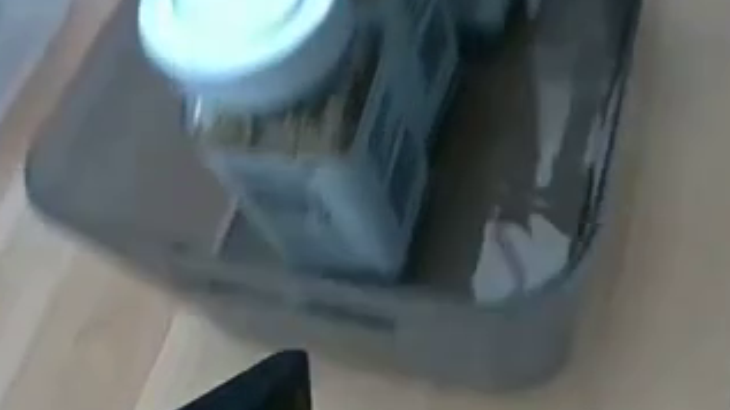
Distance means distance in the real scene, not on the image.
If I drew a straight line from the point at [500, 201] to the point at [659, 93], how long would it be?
6.9 cm.

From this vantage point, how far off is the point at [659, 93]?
25.4 cm.

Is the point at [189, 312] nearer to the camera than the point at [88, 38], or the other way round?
The point at [189, 312].

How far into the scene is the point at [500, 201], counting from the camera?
24.6 cm.

